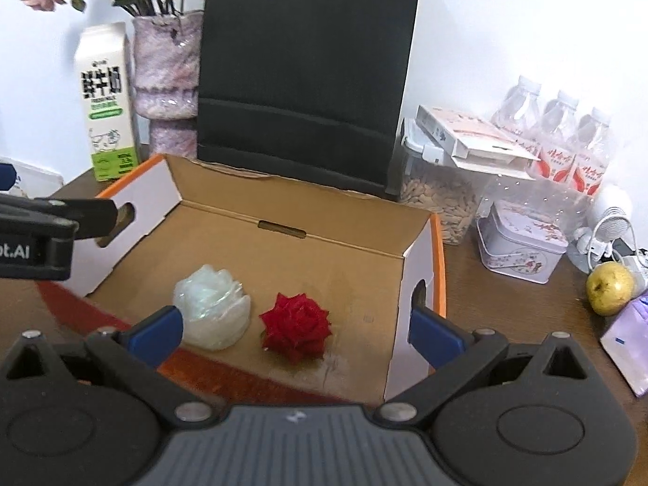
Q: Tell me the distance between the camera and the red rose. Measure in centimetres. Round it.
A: About 26 cm from the camera.
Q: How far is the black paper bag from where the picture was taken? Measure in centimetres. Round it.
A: 35 cm or so.
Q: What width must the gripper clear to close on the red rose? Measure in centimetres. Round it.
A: 5 cm or so.
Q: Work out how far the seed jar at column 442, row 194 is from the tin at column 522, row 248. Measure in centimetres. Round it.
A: Just about 12 cm.
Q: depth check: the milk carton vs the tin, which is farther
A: The milk carton is more distant.
